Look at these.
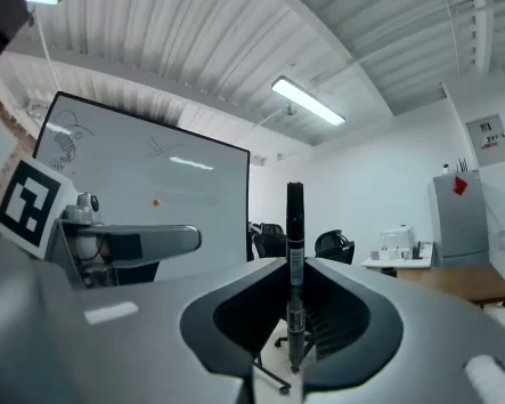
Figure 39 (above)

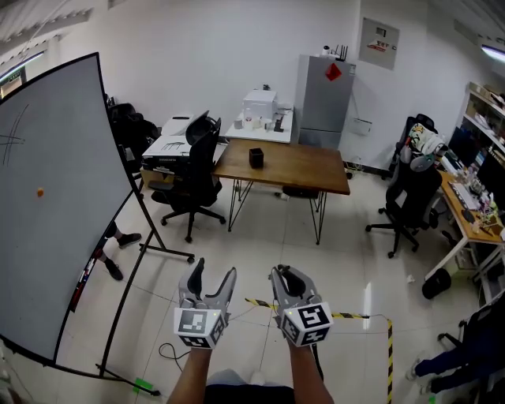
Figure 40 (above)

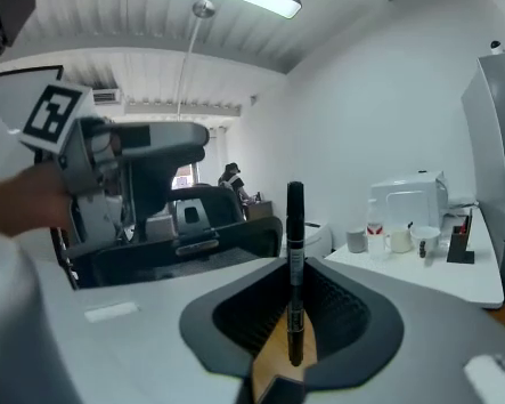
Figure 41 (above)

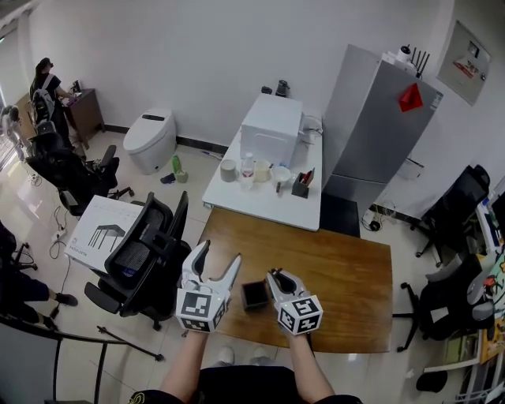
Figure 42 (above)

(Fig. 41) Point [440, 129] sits 0.67 m from the camera.
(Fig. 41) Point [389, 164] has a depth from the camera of 1.11 m.
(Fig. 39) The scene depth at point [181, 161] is 0.87 m.
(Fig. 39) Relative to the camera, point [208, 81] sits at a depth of 1.85 m.
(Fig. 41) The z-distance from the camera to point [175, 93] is 2.69 m.
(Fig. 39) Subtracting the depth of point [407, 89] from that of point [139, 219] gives -0.62 m.
